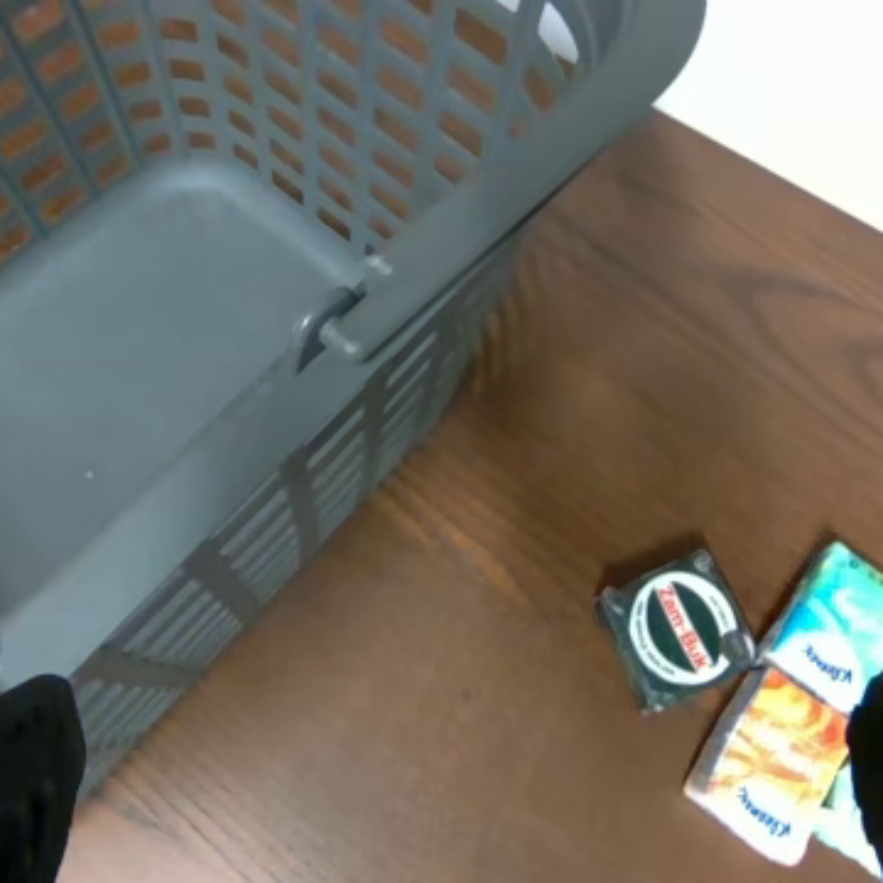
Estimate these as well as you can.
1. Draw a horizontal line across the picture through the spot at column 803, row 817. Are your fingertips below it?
no
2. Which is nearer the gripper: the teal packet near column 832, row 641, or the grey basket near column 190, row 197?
the teal packet
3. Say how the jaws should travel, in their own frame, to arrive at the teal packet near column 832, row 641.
right: 18.6 cm, down: 19.2 cm and forward: 24.2 cm
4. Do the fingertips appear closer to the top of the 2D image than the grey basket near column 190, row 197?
no
